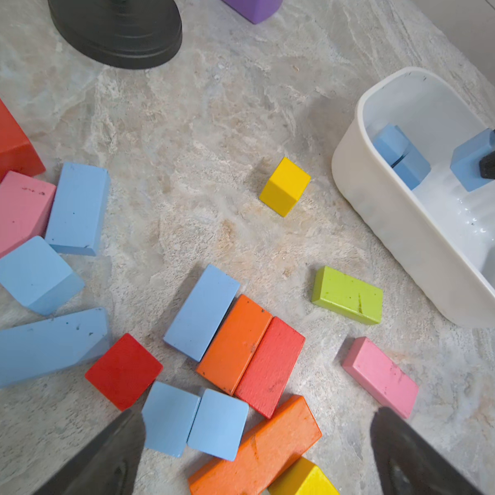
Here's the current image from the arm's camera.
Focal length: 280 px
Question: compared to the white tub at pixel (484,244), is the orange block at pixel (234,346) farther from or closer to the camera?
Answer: closer

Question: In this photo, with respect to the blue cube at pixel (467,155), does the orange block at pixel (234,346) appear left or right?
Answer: left

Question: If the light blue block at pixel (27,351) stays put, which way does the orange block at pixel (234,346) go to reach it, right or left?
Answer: left

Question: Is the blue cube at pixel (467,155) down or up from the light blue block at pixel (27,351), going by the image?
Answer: up

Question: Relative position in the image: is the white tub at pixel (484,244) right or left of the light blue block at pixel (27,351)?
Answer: right

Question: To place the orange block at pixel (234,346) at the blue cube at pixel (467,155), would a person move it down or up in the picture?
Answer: up

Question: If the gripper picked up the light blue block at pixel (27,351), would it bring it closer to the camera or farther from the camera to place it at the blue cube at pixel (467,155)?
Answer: farther

